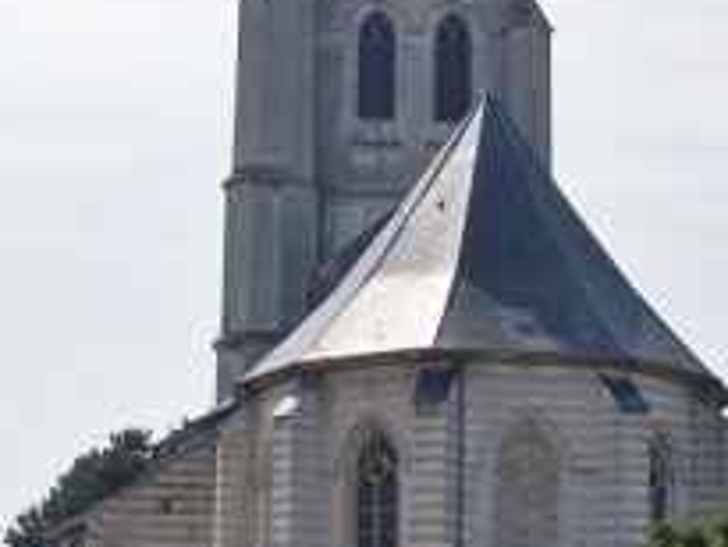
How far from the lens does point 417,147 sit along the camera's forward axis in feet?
196

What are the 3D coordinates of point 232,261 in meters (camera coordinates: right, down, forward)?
(-3.19, -0.31, 57.71)

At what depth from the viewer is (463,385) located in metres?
40.5

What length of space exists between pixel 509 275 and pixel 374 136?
17697 millimetres

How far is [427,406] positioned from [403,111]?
20.7m

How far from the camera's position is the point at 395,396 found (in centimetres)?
4137

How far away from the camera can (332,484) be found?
1655 inches

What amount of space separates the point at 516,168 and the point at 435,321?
5282 millimetres

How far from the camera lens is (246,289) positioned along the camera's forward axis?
57.1 meters

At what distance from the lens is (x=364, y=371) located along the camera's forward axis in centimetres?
4187

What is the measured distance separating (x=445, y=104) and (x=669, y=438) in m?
19.2

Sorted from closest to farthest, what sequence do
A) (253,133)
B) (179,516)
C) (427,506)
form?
(427,506)
(179,516)
(253,133)

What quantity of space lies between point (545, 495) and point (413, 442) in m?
2.52

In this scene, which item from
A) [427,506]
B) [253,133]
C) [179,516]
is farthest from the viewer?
[253,133]

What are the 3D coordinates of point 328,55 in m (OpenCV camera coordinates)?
(-0.90, -5.52, 59.87)

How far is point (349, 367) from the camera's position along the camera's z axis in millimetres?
42002

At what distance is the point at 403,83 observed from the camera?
2362 inches

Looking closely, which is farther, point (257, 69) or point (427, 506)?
point (257, 69)

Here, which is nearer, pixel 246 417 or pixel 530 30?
pixel 246 417

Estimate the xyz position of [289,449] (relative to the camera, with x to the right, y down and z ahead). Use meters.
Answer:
(-1.31, 3.09, 41.93)

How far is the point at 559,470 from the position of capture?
1604 inches

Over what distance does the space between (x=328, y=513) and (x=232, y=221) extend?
16.9m

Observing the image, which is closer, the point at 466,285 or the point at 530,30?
the point at 466,285
